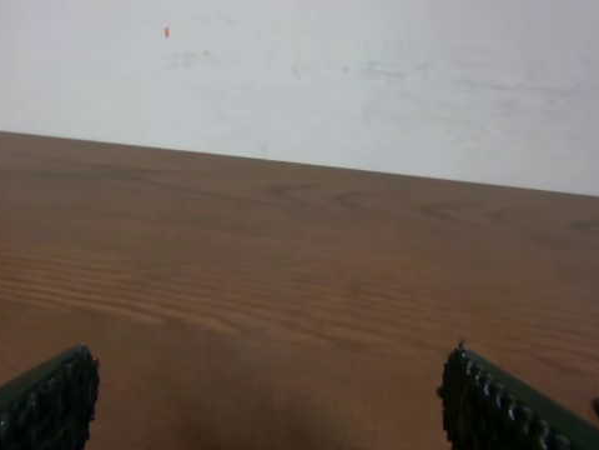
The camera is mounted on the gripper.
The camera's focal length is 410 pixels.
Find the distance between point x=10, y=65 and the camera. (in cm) 55.0 cm
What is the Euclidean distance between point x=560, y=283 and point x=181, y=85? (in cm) 51.9 cm
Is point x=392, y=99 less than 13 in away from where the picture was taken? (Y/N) N
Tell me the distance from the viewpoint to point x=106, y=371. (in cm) 27.1 cm
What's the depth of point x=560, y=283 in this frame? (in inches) 16.8 in
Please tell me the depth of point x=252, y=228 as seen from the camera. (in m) 0.449 m
